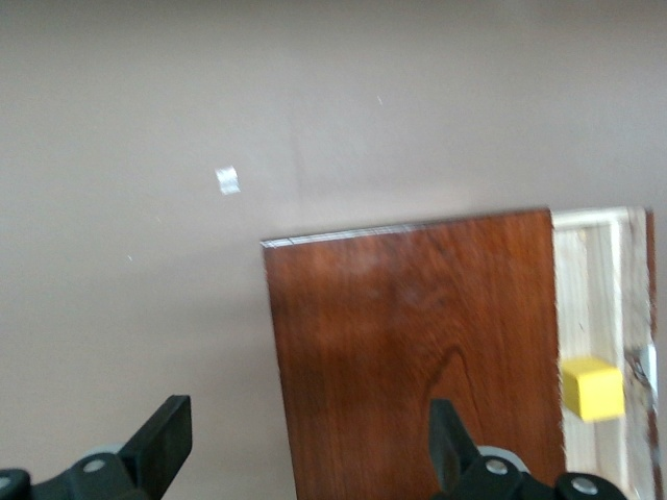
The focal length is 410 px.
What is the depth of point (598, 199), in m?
0.573
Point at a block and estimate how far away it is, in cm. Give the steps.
Location: (592, 388)
Edges: (590, 355), (595, 420)
Size in the image = √((595 - 590)² + (420 - 355)²) = 65 px
Actual size ≈ 7.0 cm
Distance = focal length × actual size / size in the image = 410 × 7.0 / 65 = 44.2 cm
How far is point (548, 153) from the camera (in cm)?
56.3
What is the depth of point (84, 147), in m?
0.518
